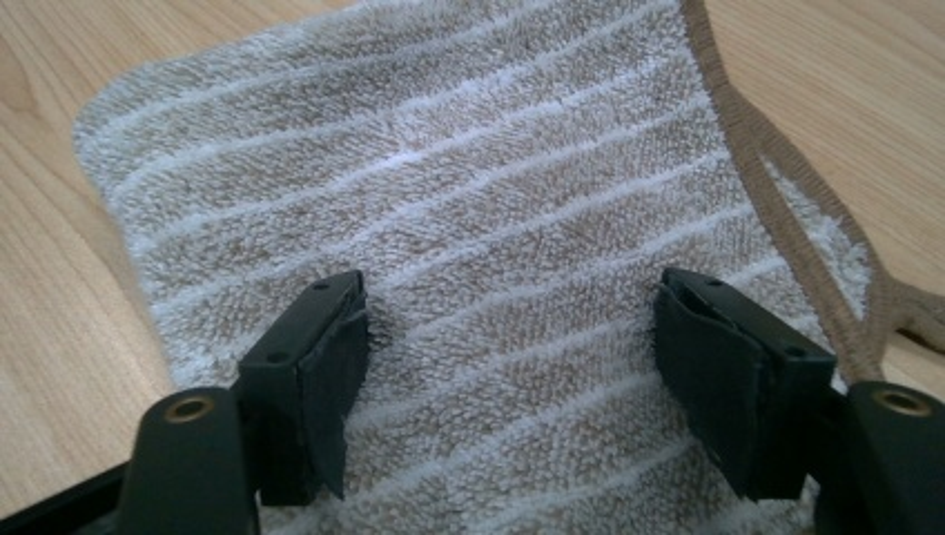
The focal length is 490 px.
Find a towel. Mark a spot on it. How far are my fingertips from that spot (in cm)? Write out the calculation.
Where the fingertips would meet: pixel (509, 295), depth: about 11.2 cm
Towel: pixel (446, 168), depth: about 12.8 cm
Ahead = object depth - fingertip depth = 12.8 - 11.2 = 1.6 cm
Right of the fingertips: about -1.5 cm
Down from the fingertips: about -3.3 cm
Straight-line distance = sqrt(ahead^2 + right^2 + down^2) = sqrt(1.6^2 + (-1.5)^2 + (-3.3)^2) = 4.0 cm
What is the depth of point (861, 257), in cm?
12.4
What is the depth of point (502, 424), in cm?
9.4
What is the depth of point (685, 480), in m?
0.091
